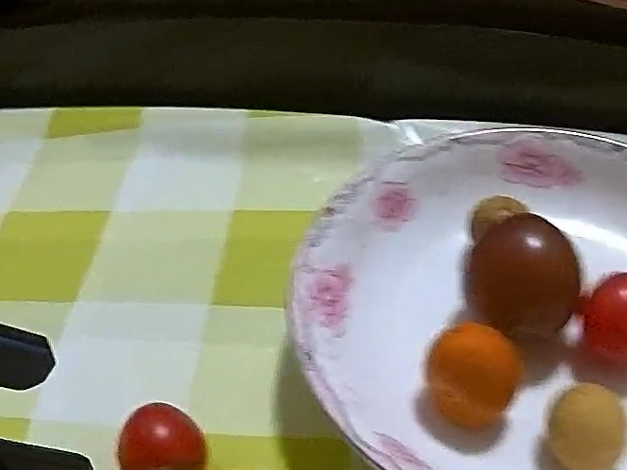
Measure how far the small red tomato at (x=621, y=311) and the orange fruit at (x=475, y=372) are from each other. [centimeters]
5.6
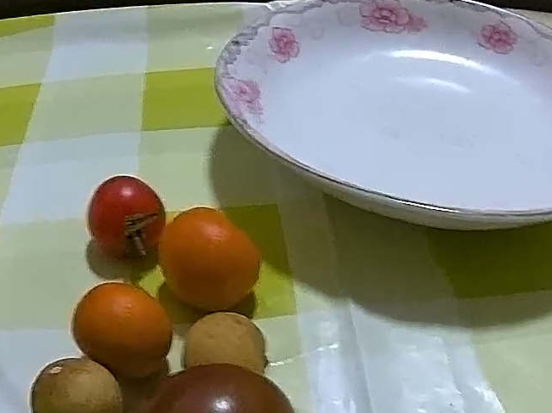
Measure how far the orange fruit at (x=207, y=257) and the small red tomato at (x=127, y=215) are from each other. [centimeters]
3.6
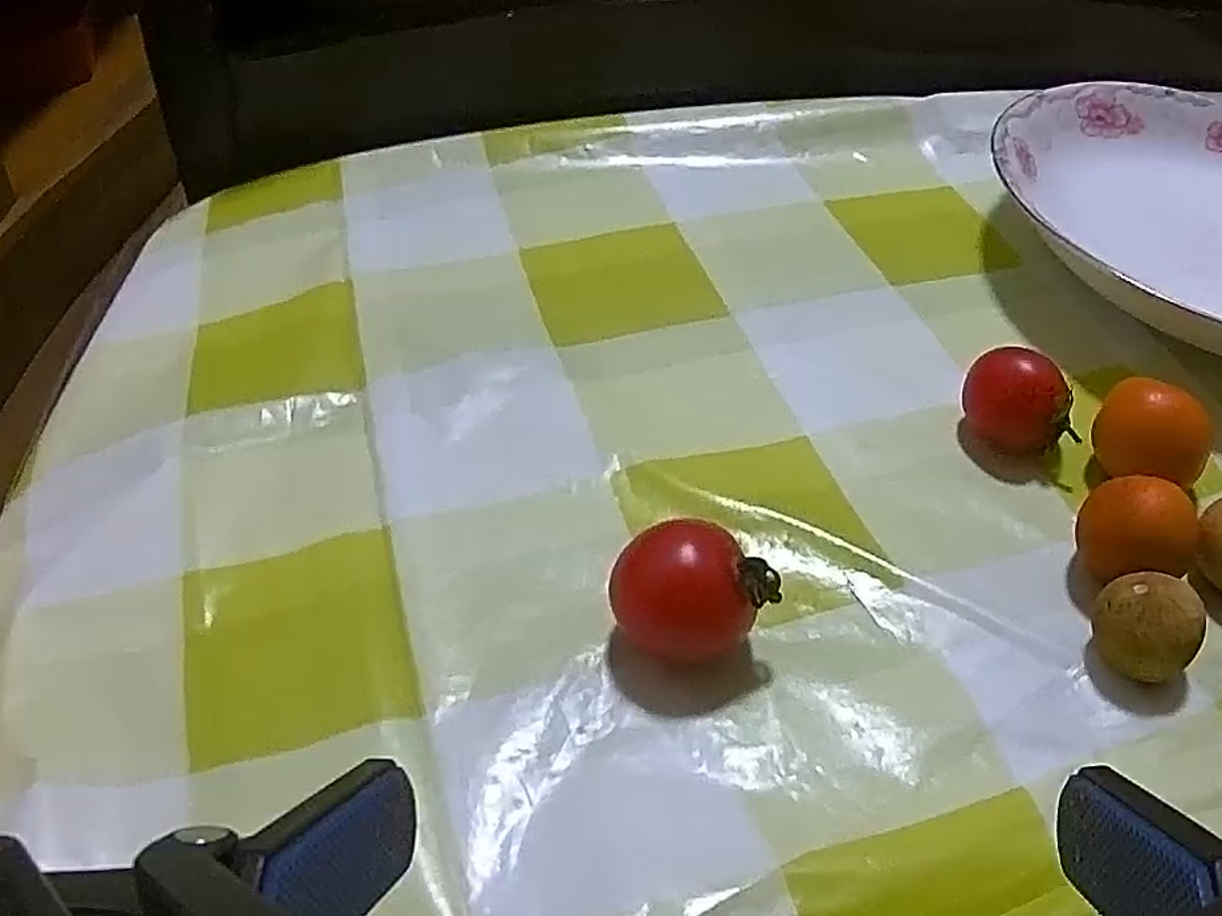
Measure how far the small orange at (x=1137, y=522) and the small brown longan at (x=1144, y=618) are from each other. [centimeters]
2.5
